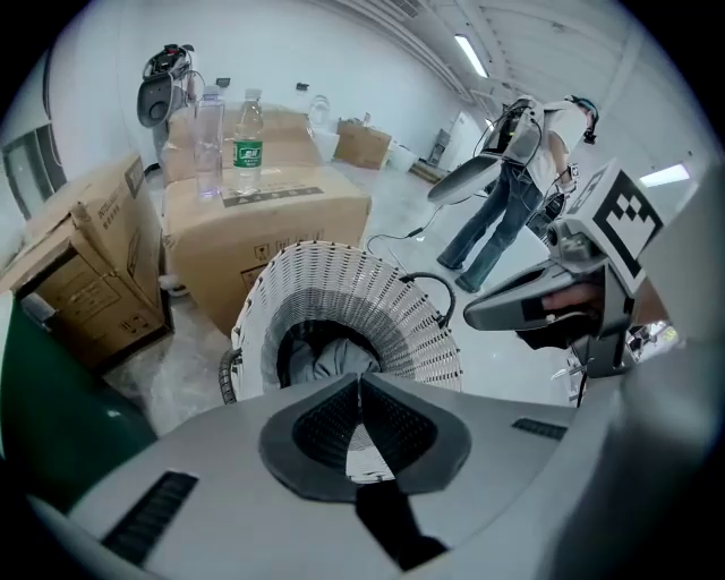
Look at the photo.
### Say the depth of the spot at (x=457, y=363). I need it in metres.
It's about 0.279 m away.

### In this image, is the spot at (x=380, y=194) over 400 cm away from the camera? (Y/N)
N

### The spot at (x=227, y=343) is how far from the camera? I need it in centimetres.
I'd say 51.2 cm.

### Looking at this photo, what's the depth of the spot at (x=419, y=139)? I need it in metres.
The spot at (x=419, y=139) sits about 3.156 m away.

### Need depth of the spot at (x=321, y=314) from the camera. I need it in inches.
20.4 in.

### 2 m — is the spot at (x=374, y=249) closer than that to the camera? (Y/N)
Y

